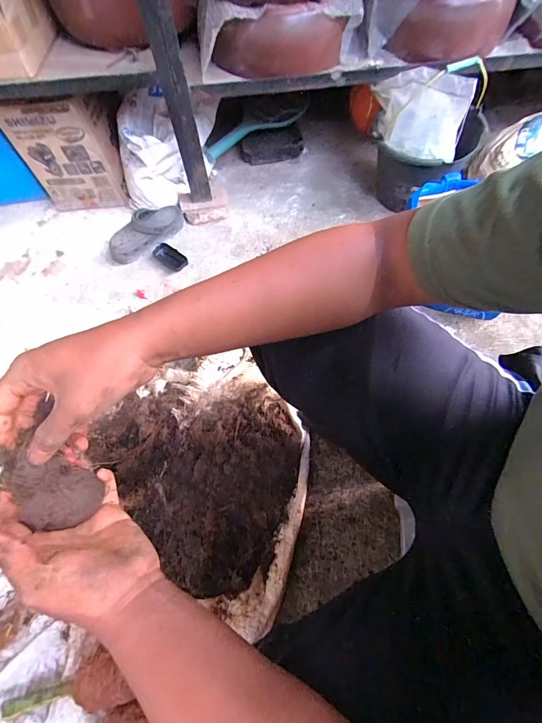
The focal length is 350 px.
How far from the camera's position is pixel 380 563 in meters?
0.648

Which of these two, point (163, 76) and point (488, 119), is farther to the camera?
point (488, 119)

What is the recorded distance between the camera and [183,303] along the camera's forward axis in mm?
292

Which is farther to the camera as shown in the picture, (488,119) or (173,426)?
(488,119)

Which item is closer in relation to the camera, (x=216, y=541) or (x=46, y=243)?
(x=216, y=541)

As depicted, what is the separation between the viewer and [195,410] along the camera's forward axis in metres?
0.792

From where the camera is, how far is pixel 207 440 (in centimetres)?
72.6

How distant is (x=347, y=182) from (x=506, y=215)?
92.4 cm

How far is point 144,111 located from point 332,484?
1.056 m

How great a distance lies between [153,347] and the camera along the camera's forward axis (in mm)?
282

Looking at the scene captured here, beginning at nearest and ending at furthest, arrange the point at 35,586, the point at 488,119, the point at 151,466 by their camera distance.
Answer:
the point at 35,586, the point at 151,466, the point at 488,119

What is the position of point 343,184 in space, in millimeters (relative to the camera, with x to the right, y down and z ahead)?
(219, -537, 1057)

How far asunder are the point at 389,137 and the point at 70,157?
83.9 centimetres

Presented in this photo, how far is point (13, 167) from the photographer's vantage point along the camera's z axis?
100.8 centimetres

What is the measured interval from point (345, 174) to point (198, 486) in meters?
0.985

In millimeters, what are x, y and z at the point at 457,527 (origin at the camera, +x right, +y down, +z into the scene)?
(212, 189, 394)

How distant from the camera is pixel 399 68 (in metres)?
0.759

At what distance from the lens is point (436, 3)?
700mm

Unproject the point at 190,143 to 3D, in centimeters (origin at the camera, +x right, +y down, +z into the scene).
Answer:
(-20.2, -54.9, 87.5)

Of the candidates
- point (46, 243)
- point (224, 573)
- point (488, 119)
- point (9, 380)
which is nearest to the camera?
point (9, 380)

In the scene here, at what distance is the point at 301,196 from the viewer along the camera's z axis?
105.1cm

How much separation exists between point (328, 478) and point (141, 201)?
930 mm

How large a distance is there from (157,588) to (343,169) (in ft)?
3.763
